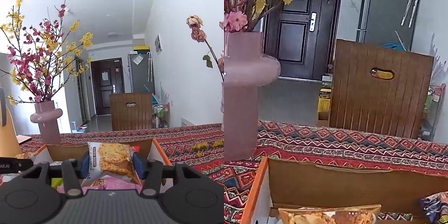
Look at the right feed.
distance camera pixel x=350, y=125 1193 millimeters
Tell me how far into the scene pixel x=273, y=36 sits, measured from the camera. 4594 millimeters
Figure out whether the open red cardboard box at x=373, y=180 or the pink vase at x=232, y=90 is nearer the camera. the open red cardboard box
